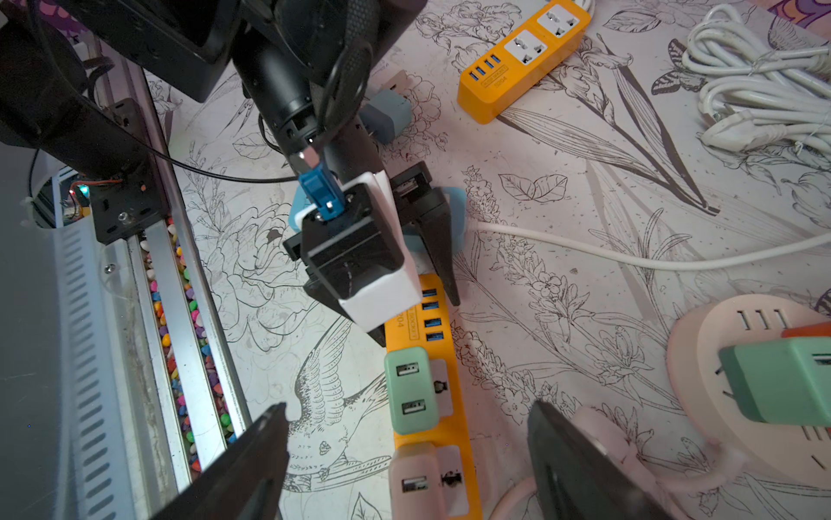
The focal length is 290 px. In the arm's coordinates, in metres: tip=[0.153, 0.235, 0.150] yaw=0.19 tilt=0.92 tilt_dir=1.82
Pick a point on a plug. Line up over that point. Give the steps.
Plug: at (411, 391)
Going straight down, the gripper lands at: (420, 417)
Error right in the picture ≈ -0.005 m
Error up in the picture ≈ 0.012 m
Picture right, in the arm's axes = (cos(yaw), sin(yaw)) = (cos(0.19), sin(0.19)) = (0.982, 0.189)
Picture up, in the arm's axes = (-sin(yaw), cos(yaw)) = (-0.189, 0.982)
Move = error right × picture right + error up × picture up = -0.005 × (0.982, 0.189) + 0.012 × (-0.189, 0.982) = (-0.007, 0.011) m
Goal = tip + move = (0.153, 0.235) + (-0.007, 0.011) = (0.146, 0.246) m
Distance to move = √((-0.007)² + 0.011²) = 0.013 m
Lined up before the move (within 0.02 m)? 0.013 < 0.02, so yes
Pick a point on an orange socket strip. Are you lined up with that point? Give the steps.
Orange socket strip: at (541, 44)
Going straight down, the gripper lands at: (420, 417)
Error right in the picture ≈ 0.134 m
Error up in the picture ≈ 0.332 m
Picture right, in the arm's axes = (cos(yaw), sin(yaw)) = (cos(0.19), sin(0.19)) = (0.982, 0.189)
Picture up, in the arm's axes = (-sin(yaw), cos(yaw)) = (-0.189, 0.982)
Move = error right × picture right + error up × picture up = 0.134 × (0.982, 0.189) + 0.332 × (-0.189, 0.982) = (0.069, 0.351) m
Goal = tip + move = (0.153, 0.235) + (0.069, 0.351) = (0.222, 0.586) m
Distance to move = √(0.069² + 0.351²) = 0.358 m
Lined up (within 0.02 m)? 0.358 ≥ 0.02, so no
